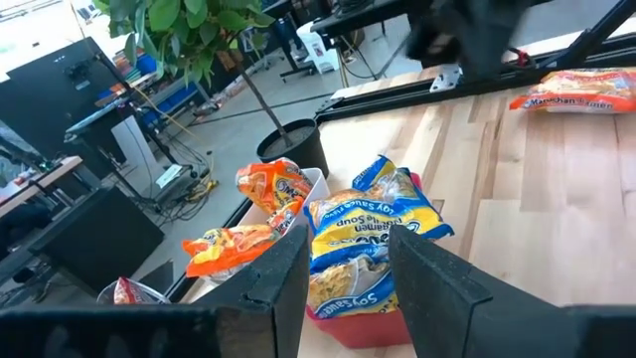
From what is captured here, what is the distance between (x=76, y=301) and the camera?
2488mm

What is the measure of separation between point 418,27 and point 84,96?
3638 millimetres

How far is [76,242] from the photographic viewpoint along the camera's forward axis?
2.219 metres

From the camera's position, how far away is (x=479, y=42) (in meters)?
0.256

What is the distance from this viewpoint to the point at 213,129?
16.111 ft

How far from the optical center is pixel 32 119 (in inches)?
112.32

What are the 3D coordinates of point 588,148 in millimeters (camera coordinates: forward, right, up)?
(397, 334, 42)

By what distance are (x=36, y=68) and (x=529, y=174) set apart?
3.761 m

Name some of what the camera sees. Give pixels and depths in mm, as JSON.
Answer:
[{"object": "trays", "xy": [364, 330], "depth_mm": 297}]

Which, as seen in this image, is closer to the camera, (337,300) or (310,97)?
(337,300)

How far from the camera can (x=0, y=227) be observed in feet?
8.563

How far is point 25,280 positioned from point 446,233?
371.6 cm

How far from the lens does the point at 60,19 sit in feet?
13.139

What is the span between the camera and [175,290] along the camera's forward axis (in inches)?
19.99

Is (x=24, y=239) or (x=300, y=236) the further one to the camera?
(x=24, y=239)

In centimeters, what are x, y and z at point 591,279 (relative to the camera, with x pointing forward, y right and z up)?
(28.1, 23.9, -8.6)

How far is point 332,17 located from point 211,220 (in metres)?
2.046

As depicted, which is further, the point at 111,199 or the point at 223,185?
the point at 223,185
